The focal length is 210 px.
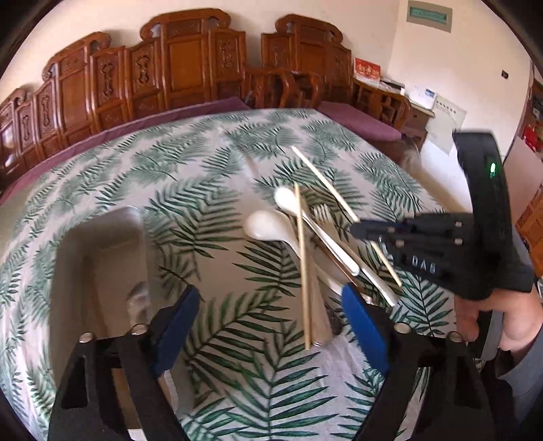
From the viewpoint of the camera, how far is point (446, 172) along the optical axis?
46.62 inches

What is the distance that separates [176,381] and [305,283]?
14.3cm

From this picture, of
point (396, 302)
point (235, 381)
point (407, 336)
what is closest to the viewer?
point (407, 336)

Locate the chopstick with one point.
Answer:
(322, 180)

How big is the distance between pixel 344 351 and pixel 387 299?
0.249ft

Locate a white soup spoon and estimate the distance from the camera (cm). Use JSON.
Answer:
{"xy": [268, 227], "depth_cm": 22.6}

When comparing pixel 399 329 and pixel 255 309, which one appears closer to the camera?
pixel 399 329

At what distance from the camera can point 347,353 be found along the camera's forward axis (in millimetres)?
161

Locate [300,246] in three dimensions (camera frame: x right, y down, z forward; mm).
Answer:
(30, 16, 215)

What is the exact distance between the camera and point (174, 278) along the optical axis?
0.20m

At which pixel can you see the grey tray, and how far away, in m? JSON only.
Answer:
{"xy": [102, 258], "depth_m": 0.195}

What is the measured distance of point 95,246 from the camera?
0.19 meters

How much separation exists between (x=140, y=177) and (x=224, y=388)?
13.52 inches

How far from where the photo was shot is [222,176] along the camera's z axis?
0.32 meters

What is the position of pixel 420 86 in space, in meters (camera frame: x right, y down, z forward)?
(1.217, -1.182, 1.057)

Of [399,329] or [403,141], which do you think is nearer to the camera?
[399,329]

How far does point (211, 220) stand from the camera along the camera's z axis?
0.26 m

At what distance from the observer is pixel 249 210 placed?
0.27m

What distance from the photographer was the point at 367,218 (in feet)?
0.93

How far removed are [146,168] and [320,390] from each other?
423mm

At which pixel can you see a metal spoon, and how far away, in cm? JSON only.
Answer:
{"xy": [137, 299], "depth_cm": 17.4}
